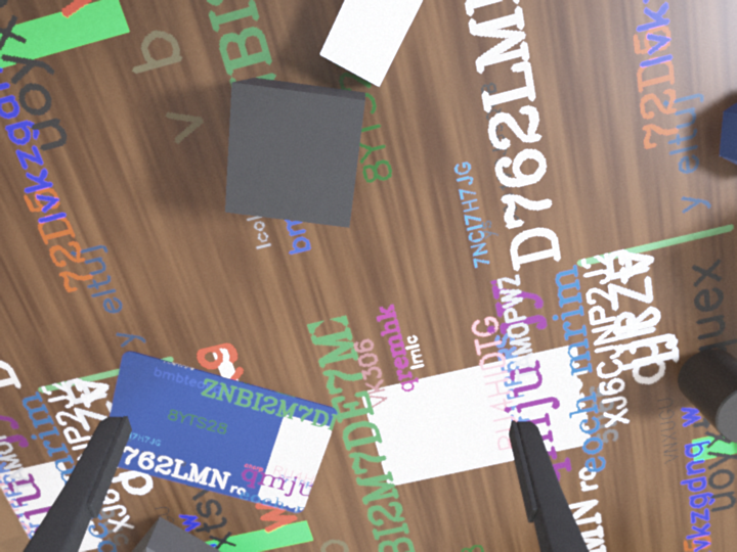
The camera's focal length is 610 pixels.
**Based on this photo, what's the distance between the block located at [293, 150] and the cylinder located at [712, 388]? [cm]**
16.8 cm

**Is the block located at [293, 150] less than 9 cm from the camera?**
No

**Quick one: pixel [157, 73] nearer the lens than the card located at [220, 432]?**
Yes

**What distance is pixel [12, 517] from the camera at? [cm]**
137.1 cm

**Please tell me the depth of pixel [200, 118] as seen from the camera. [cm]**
20.5 cm

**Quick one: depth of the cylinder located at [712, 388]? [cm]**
21.8 cm

